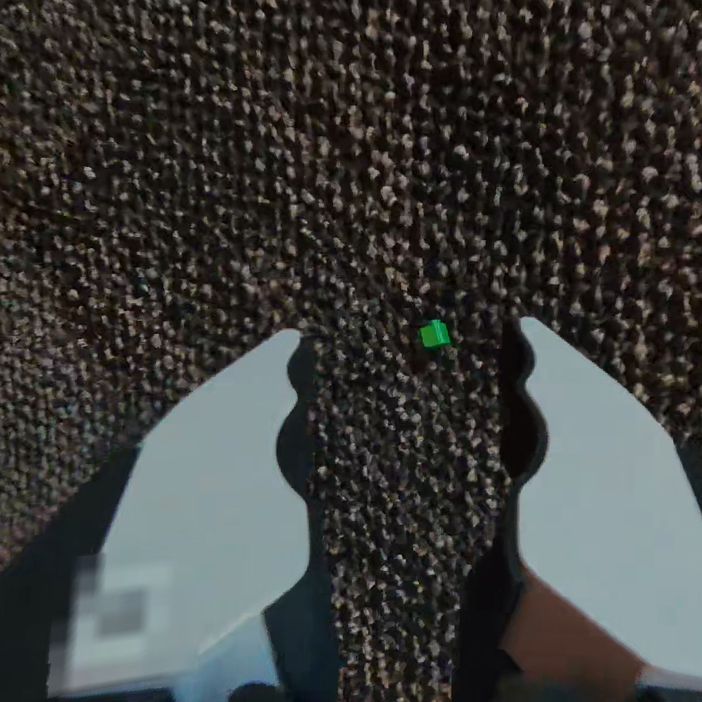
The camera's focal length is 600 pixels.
Tell me which of the spot at pixel (222, 38) and the tiny green lego brick at (434, 335) sits nearer to the lens.
a: the tiny green lego brick at (434, 335)
b: the spot at pixel (222, 38)
a
camera to the spot at pixel (105, 411) distance pls
a: 119.9 cm
b: 55.9 cm
c: 257.2 cm
d: 26.0 cm
d
What depth would a depth sensor at the camera report for the spot at pixel (601, 193)?
a: 8.0 cm
b: 17.4 cm
c: 3.7 cm
d: 37.8 cm
b
How far is it from the tiny green lego brick at (434, 335) over to the spot at pixel (108, 505)?
a: 12.3 cm
b: 19.8 cm
c: 7.7 cm
d: 31.8 cm
a
Need to know if the spot at pixel (381, 154) is further from the camera than the spot at pixel (220, 392).
a: Yes
b: No
a
distance from camera to the spot at pixel (108, 505)?
a: 8.4 cm
b: 4.8 cm
a
